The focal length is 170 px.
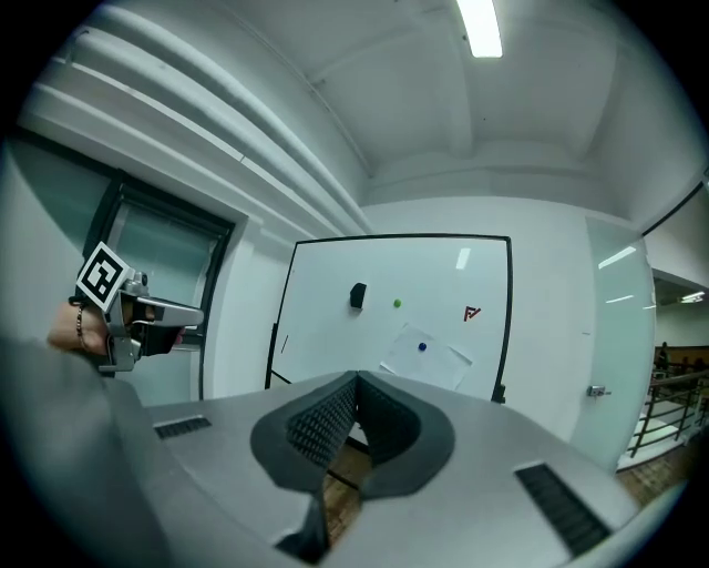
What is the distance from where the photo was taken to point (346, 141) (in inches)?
65.17

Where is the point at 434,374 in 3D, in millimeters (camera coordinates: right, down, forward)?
(303, 344, 567)

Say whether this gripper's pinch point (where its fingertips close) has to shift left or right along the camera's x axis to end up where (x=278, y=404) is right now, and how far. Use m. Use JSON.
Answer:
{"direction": "left", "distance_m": 0.025}

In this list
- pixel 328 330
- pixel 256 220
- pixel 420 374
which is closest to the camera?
pixel 420 374

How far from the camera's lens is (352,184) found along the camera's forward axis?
6.121 ft

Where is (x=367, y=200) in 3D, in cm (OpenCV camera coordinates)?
(14.4, -109.2, 201.8)

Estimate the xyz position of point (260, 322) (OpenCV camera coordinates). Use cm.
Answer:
(-69.0, 27.0, 110.6)

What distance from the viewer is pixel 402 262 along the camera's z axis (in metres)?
0.73

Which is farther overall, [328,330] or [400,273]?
[328,330]

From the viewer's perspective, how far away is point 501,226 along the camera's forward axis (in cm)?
111.7

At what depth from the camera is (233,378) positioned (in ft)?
3.02

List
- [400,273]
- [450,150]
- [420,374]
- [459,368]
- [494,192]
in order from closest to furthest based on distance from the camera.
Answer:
[459,368]
[420,374]
[400,273]
[494,192]
[450,150]

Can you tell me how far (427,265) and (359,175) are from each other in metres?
1.88

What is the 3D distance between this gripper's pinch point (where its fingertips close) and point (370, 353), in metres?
0.65

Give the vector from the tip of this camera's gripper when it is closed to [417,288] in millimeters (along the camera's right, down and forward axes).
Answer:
(263, -37, 573)

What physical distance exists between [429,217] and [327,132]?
4.596ft

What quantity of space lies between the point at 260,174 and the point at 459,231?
1591mm

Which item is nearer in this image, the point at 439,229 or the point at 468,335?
the point at 468,335

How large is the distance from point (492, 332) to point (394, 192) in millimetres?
1864

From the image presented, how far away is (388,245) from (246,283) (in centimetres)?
93.0

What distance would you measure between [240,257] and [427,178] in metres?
2.05

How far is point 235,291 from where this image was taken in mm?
940

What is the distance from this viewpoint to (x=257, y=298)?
1077mm

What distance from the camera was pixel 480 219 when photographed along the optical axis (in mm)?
1227

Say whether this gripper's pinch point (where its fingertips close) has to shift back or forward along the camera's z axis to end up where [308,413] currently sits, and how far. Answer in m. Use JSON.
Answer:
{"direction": "back", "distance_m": 0.049}

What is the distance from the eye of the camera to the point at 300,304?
964 millimetres

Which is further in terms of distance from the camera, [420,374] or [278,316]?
[278,316]
